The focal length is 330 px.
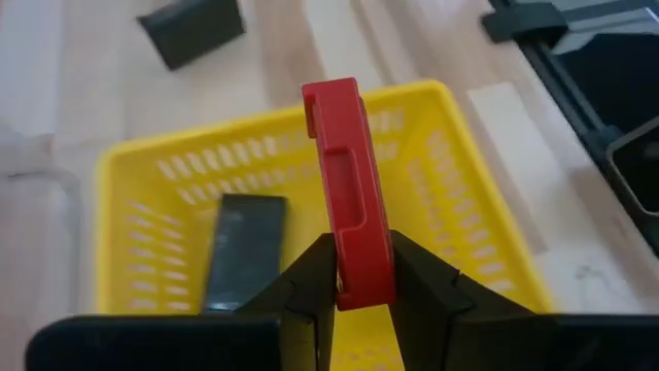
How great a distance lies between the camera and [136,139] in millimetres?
214

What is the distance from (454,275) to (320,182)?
0.132 meters

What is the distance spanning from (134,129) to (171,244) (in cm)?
10.1

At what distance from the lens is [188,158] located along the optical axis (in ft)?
0.504

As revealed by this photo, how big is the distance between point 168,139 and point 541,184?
209mm

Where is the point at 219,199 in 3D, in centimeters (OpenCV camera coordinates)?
(-6.0, 0.6, 17.9)

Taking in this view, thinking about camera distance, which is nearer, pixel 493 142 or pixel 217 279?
pixel 217 279

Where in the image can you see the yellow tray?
(484, 223)

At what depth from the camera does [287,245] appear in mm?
184

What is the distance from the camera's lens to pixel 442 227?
0.566ft

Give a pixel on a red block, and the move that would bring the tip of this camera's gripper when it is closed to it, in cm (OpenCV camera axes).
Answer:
(346, 186), offset (-0.6, -2.0, -2.0)

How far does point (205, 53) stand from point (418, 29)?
0.161 meters

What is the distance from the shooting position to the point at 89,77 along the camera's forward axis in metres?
0.234

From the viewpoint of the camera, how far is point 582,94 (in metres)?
0.231

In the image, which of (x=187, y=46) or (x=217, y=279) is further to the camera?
(x=187, y=46)

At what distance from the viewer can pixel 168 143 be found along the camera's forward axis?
0.468 feet

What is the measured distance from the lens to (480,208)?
0.143m

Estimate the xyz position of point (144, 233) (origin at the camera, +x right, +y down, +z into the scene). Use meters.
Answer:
(-0.081, 0.019, 0.143)

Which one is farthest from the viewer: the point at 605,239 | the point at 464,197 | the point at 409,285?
the point at 605,239
